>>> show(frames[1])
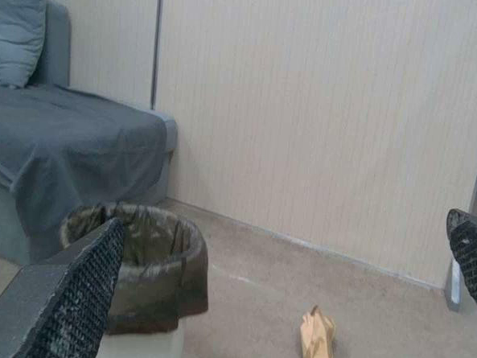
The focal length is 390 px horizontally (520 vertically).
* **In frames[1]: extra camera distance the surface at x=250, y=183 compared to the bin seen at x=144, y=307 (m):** 0.99
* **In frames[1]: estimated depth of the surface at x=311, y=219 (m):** 1.54
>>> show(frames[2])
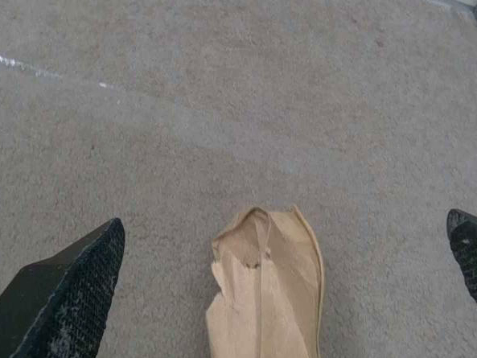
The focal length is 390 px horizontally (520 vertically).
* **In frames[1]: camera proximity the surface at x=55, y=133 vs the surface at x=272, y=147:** surface at x=55, y=133
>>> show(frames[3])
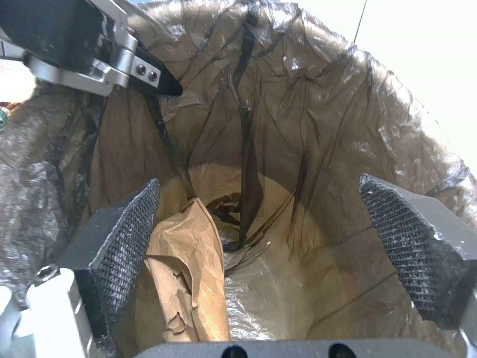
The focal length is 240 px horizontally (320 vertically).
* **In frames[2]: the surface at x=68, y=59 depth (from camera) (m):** 0.39
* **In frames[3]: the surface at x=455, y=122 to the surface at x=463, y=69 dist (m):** 0.12
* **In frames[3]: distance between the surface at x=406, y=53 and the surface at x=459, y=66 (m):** 0.16
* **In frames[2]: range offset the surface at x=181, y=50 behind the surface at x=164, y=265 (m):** 0.13
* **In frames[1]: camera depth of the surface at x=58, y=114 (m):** 1.28
